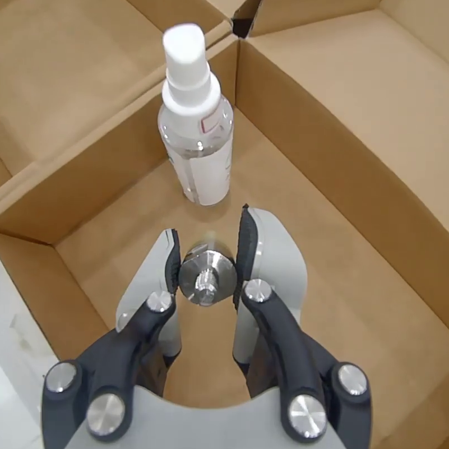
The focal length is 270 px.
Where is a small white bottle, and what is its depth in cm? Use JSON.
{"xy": [196, 115], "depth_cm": 11.9}
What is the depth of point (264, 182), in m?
0.230
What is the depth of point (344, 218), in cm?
22.0
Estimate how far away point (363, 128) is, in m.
0.167
